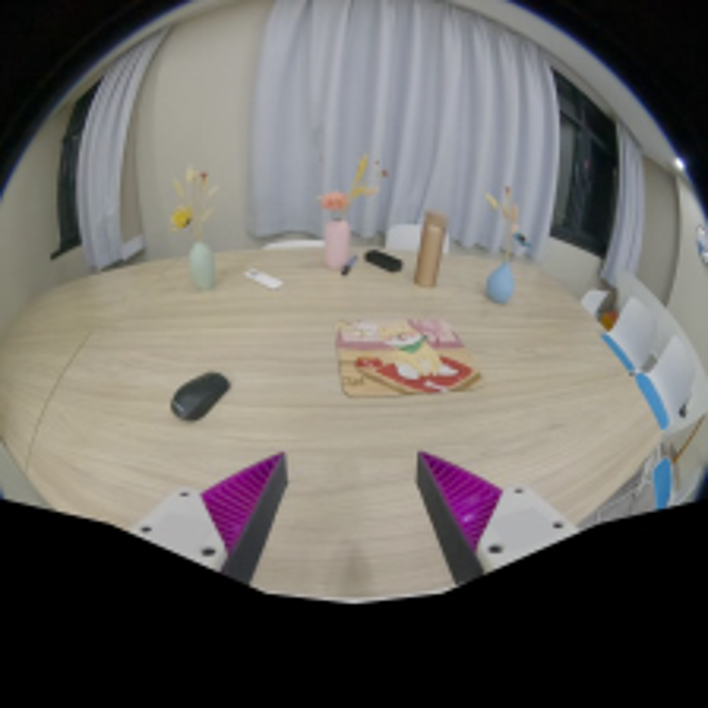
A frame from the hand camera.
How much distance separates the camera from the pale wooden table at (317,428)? It's about 37.6 centimetres away.
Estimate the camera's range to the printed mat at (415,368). 48.2 centimetres or so.
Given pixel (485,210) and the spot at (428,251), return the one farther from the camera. I'd go with pixel (485,210).
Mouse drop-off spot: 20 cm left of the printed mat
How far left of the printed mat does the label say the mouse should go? 20 cm
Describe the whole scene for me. A light wooden table stands in a room with pale grey-blue curtains and white chairs around it. On it are a black computer mouse, a colourful printed mat, three vases with flowers, a brown cylindrical bottle and a few small items. Two gripper fingers with purple ribbed sides reach in from the bottom.
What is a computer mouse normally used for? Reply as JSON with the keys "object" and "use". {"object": "computer mouse", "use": "moving the pointer and clicking on a computer"}
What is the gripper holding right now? Nothing, it's empty.
